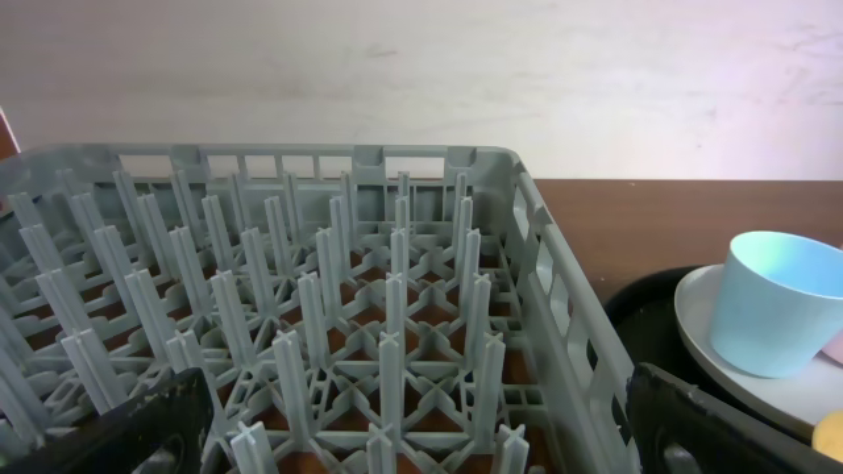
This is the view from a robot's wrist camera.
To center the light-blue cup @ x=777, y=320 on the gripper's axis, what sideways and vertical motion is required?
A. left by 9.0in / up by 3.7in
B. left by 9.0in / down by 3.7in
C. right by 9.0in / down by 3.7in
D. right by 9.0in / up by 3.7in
C
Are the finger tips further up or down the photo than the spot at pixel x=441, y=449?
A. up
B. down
A
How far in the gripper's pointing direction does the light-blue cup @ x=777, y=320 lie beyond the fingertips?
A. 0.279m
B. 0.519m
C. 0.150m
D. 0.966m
C
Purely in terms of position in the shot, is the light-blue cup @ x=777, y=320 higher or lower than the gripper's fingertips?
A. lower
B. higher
B
